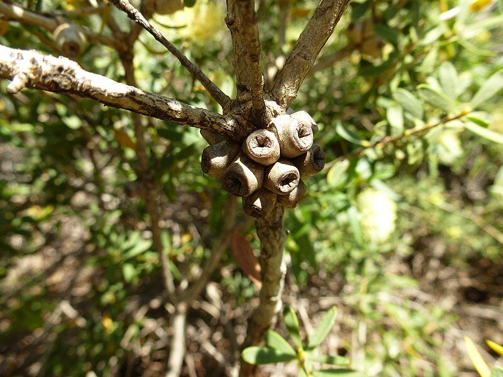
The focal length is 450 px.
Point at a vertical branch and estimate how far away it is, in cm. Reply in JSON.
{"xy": [149, 186], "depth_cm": 14.0}
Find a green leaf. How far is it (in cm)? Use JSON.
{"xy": [265, 355], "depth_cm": 11.8}
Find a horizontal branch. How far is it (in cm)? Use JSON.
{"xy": [395, 139], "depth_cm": 13.6}
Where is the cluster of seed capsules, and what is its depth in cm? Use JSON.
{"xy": [266, 163], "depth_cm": 8.5}
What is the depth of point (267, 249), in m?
0.104
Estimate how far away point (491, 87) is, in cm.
12.5
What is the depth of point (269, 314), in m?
0.120
